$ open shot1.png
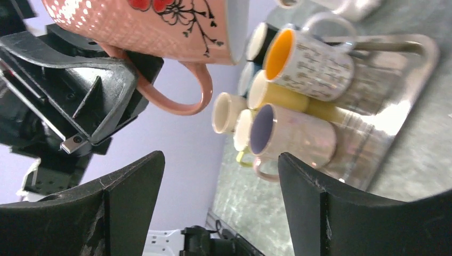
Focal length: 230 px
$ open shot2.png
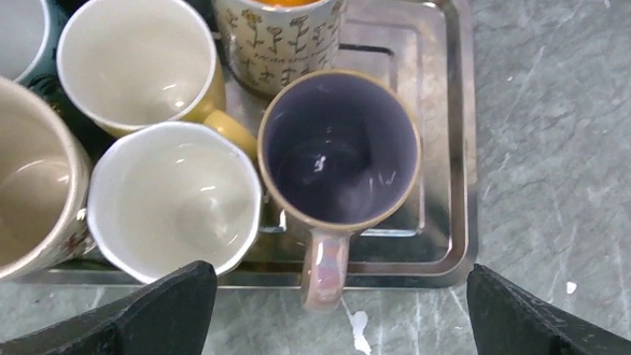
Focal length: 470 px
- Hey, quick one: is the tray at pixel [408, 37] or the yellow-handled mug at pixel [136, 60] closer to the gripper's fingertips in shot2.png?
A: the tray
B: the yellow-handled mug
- B
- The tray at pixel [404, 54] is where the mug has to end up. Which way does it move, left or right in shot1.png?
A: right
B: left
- A
